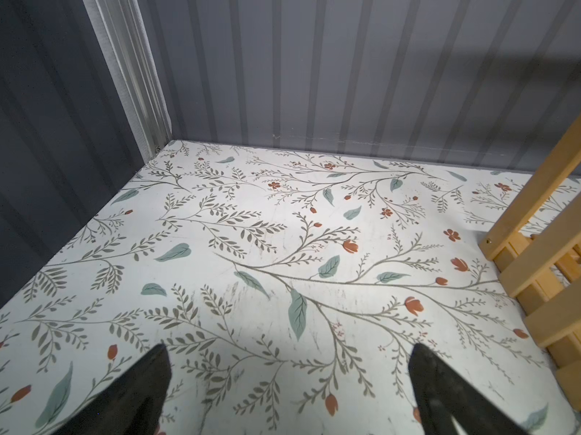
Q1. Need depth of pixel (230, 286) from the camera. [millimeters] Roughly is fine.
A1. about 213 millimetres

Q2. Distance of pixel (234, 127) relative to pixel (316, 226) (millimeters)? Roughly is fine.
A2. about 251 millimetres

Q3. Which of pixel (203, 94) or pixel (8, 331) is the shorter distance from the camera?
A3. pixel (8, 331)

